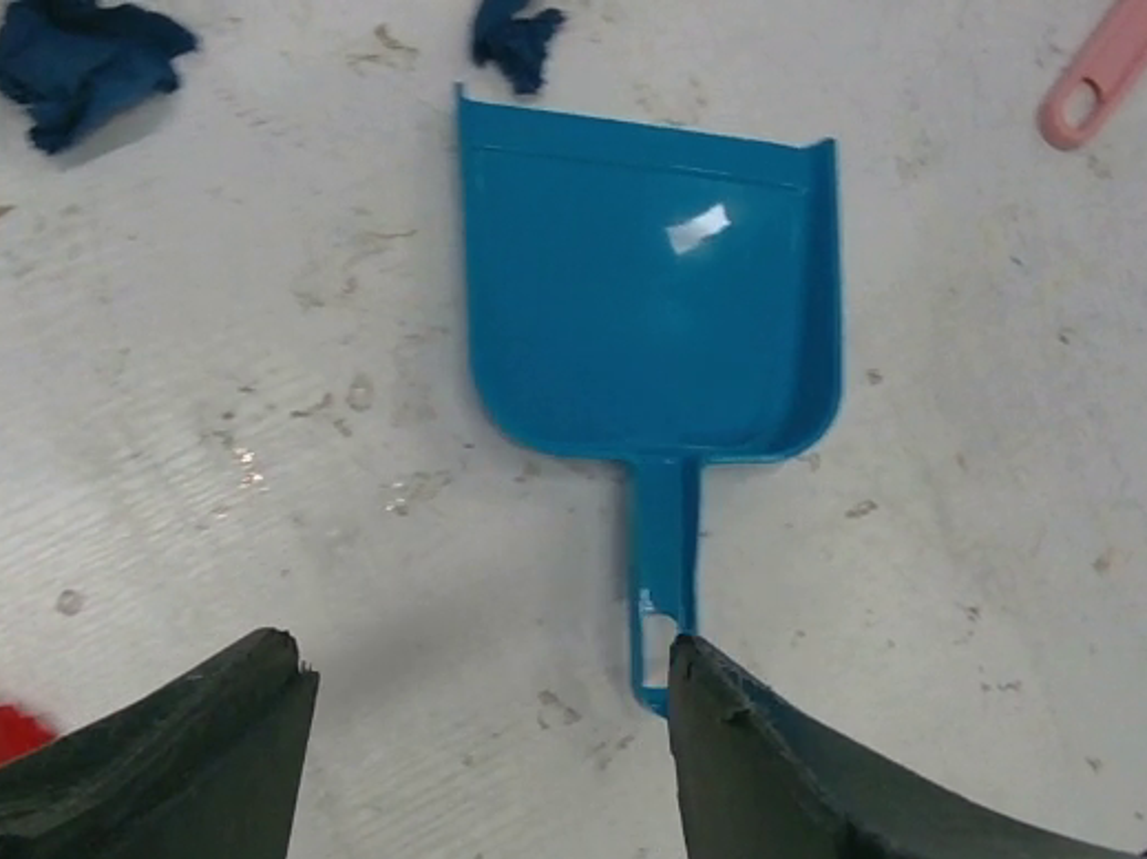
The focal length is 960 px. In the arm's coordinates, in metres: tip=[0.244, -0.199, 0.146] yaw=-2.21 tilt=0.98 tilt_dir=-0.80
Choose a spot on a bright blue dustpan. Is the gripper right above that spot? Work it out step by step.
Bright blue dustpan: at (653, 232)
Spot straight below the gripper: (395, 632)
Error right in the image ≈ 0.079 m
Error up in the image ≈ 0.126 m
Image right, in the arm's axes = (cos(yaw), sin(yaw)) = (cos(-2.21), sin(-2.21)) = (-0.597, -0.803)
Image up, in the arm's axes = (-sin(yaw), cos(yaw)) = (0.803, -0.597)
Move = error right × image right + error up × image up = 0.079 × (-0.597, -0.803) + 0.126 × (0.803, -0.597) = (0.054, -0.139) m
Goal = tip + move = (0.244, -0.199) + (0.054, -0.139) = (0.298, -0.338) m
Distance to move = √(0.054² + (-0.139)²) = 0.149 m
Lined up (within 0.02 m)? 0.149 ≥ 0.02, so no
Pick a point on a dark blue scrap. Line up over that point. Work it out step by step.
Dark blue scrap: at (80, 60)
Spot straight below the gripper: (395, 632)
Error right in the image ≈ -0.089 m
Error up in the image ≈ 0.152 m
Image right, in the arm's axes = (cos(yaw), sin(yaw)) = (cos(-2.21), sin(-2.21)) = (-0.597, -0.803)
Image up, in the arm's axes = (-sin(yaw), cos(yaw)) = (0.803, -0.597)
Move = error right × image right + error up × image up = -0.089 × (-0.597, -0.803) + 0.152 × (0.803, -0.597) = (0.175, -0.019) m
Goal = tip + move = (0.244, -0.199) + (0.175, -0.019) = (0.419, -0.218) m
Distance to move = √(0.175² + (-0.019)²) = 0.176 m
Lined up to begin with (within 0.02 m)? 0.176 ≥ 0.02, so no
